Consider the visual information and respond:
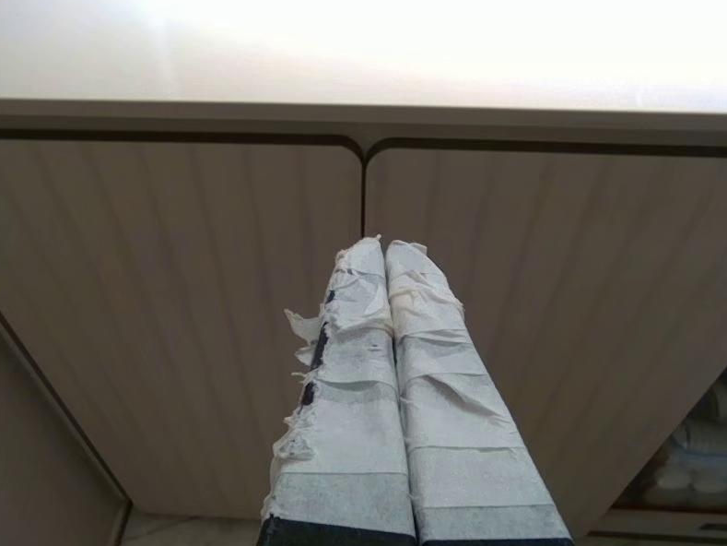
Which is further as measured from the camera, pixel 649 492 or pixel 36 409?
pixel 649 492

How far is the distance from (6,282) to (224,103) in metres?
0.348

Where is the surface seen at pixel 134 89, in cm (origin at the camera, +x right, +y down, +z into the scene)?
(-18.5, -14.8, 48.5)

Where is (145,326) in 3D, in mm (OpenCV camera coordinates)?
(-251, 61, 683)

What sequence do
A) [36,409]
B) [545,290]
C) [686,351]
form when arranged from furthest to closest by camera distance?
[36,409] → [686,351] → [545,290]

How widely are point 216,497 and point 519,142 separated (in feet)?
2.784

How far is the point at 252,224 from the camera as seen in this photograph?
0.560 m

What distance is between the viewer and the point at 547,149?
496mm

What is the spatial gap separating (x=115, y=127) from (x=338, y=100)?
18.6 centimetres

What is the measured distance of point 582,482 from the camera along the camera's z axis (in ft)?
3.082

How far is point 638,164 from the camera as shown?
49.9cm

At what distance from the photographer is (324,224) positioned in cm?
55.7

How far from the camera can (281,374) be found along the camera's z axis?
2.462 feet

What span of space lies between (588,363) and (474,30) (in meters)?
0.386

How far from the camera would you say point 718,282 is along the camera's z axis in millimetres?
594

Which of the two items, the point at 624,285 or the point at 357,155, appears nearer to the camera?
the point at 357,155

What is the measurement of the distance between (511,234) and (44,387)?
68.3 cm

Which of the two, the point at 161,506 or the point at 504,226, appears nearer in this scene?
the point at 504,226

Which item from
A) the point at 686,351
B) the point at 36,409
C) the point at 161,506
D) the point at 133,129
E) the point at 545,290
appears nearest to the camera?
the point at 133,129

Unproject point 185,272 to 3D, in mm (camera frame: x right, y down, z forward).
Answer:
(-182, -1, 612)

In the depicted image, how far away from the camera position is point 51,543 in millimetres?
899

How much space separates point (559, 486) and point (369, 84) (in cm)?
73.3

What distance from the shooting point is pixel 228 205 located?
1.781ft
